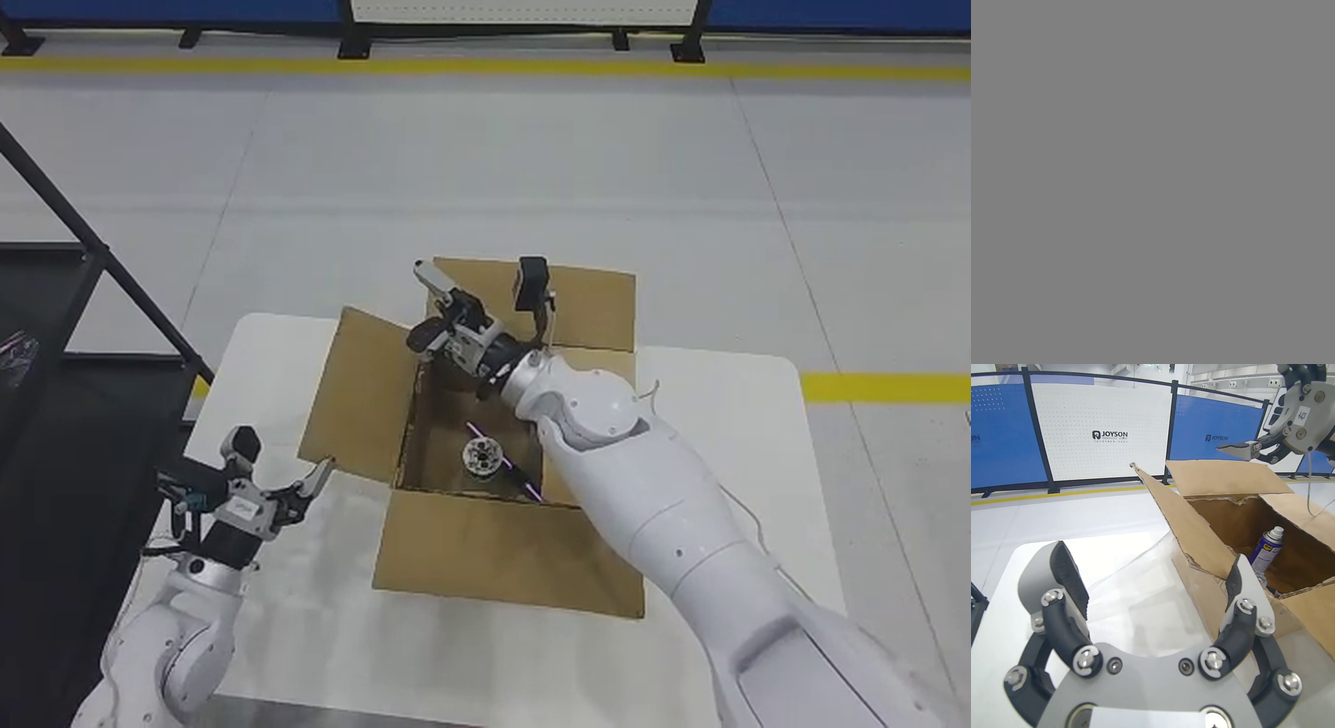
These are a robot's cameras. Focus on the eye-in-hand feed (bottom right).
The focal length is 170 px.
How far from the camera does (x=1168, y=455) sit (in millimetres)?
2278

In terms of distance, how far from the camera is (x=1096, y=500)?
6.332 ft

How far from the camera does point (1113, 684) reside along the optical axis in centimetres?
5.5

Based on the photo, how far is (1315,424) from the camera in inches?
6.79

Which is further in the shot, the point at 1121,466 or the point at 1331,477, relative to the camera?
the point at 1331,477

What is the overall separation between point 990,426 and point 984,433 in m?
0.095

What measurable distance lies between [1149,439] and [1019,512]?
1664 mm

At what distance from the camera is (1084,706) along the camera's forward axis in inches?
2.05

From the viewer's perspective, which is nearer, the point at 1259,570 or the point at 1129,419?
the point at 1259,570

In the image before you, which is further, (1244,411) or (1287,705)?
(1244,411)

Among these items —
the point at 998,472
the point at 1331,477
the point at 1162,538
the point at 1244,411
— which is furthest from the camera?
the point at 1331,477

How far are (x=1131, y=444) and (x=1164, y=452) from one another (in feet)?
1.478

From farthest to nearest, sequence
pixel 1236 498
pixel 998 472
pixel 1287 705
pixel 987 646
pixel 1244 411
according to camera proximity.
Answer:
pixel 1244 411, pixel 998 472, pixel 1236 498, pixel 987 646, pixel 1287 705

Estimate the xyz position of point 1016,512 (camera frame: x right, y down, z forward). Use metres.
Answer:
(-1.345, -0.335, 1.624)

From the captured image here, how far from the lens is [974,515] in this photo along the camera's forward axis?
152.2cm

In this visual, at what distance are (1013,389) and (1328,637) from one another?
2385 mm

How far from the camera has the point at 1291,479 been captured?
10.814ft

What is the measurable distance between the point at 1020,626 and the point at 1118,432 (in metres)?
2.180

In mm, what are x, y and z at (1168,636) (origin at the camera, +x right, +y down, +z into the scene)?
(25, 152, 287)

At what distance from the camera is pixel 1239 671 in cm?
25.2

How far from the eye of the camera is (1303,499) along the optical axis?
0.384 m

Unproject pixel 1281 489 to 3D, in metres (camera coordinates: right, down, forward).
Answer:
(0.307, -0.136, 0.404)

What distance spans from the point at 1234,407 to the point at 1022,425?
251.9 centimetres
